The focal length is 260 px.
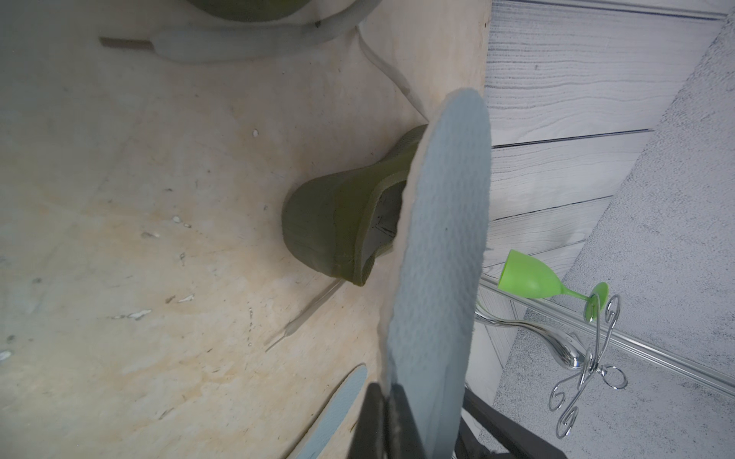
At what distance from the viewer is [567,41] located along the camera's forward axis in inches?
13.88

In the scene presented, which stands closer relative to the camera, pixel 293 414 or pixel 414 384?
pixel 414 384

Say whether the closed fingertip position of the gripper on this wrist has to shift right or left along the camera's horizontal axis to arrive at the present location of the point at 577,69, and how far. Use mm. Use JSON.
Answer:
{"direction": "right", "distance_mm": 288}

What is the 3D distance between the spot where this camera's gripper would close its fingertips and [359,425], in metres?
0.03

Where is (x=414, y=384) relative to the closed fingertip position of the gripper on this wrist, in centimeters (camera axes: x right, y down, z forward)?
(1.5, 0.3, 0.8)

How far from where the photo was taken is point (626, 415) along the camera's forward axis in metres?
0.57

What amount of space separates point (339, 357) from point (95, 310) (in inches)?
10.89

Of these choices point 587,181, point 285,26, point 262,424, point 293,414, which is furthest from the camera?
point 587,181

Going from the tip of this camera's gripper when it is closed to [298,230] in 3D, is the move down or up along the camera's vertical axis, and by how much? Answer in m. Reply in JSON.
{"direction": "up", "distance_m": 0.058}

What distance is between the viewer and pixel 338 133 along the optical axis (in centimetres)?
21.5

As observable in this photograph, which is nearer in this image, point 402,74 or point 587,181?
point 402,74

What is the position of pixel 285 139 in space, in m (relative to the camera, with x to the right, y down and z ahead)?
(-0.062, -0.066, 0.177)

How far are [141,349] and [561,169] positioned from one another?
1.980 feet

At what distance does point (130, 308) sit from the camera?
0.448 feet

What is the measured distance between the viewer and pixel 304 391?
313mm

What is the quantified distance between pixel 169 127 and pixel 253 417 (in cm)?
24.7

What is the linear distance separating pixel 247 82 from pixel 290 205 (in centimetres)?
7.2

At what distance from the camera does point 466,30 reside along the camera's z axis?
334mm

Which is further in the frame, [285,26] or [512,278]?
[512,278]

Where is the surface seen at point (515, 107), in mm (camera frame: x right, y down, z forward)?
(240, -218, 443)

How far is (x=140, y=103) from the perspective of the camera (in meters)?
0.11

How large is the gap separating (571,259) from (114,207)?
735 mm

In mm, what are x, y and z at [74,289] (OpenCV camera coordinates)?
(-136, 20, 116)

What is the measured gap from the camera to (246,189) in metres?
0.17

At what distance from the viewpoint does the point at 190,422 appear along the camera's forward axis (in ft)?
0.63

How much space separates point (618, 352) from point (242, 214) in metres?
0.87

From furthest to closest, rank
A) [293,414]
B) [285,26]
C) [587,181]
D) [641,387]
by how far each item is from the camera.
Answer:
[641,387] → [587,181] → [293,414] → [285,26]
